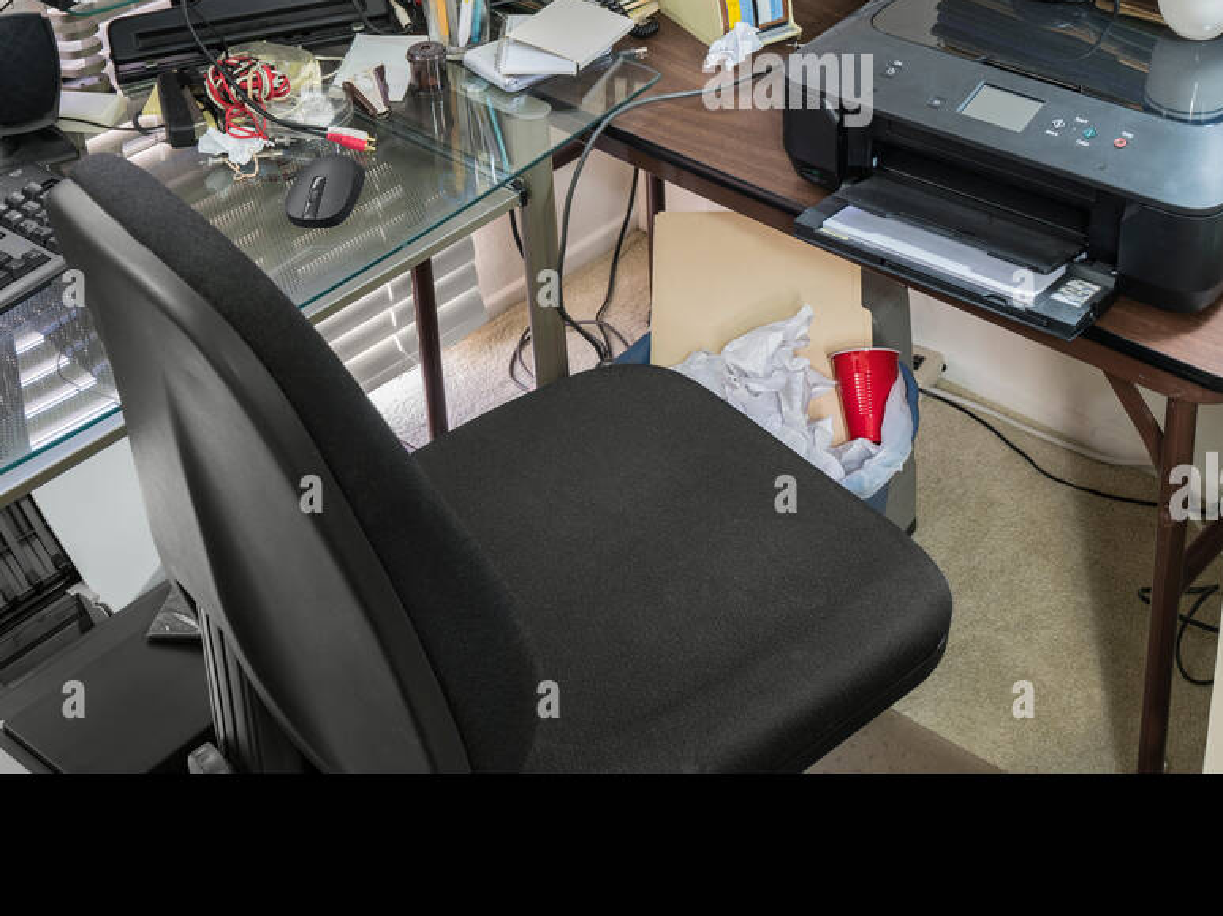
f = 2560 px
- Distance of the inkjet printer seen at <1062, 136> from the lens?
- 204.3 cm
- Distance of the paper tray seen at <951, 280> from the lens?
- 203.5 cm
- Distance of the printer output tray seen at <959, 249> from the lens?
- 206.3 cm
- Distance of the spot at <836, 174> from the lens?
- 217.1 cm
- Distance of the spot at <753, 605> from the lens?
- 192.3 cm
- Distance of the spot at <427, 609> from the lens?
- 159.0 cm
